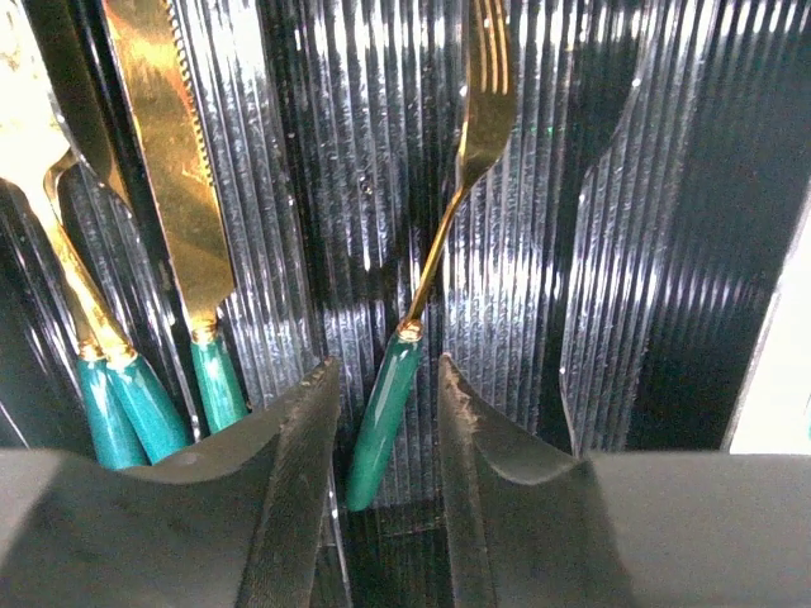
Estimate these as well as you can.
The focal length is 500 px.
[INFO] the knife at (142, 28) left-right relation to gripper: Left
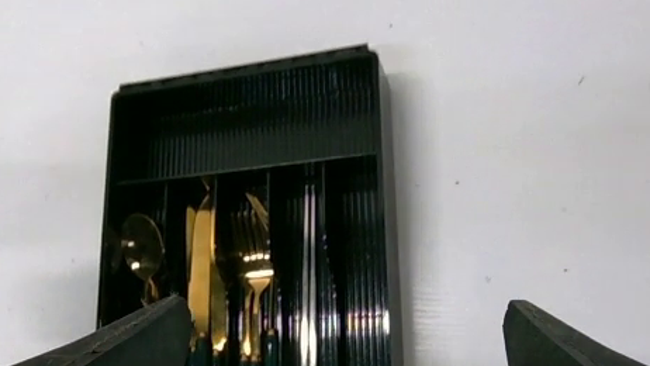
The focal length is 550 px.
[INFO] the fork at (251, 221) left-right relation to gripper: Left
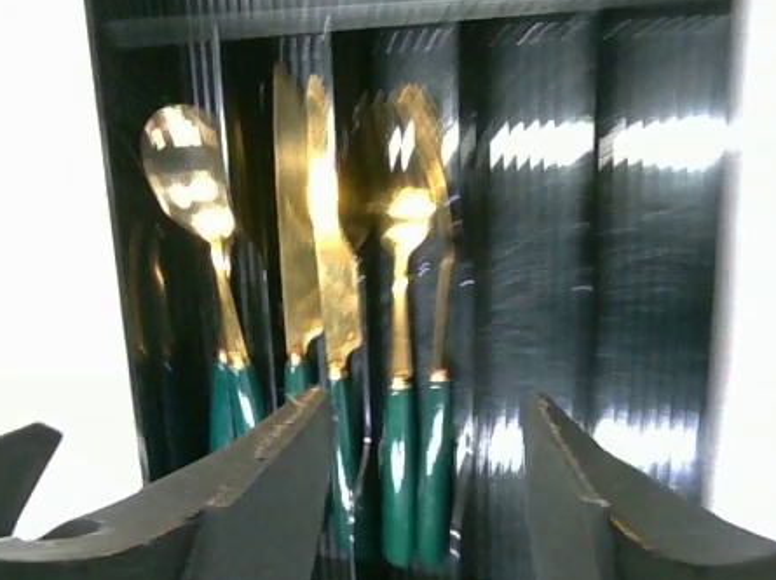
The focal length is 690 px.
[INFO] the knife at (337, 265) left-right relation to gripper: Left
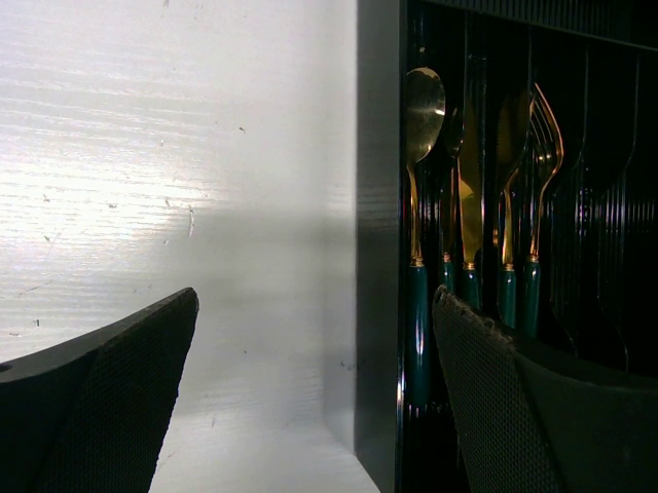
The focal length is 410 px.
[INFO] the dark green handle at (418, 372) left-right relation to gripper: Right
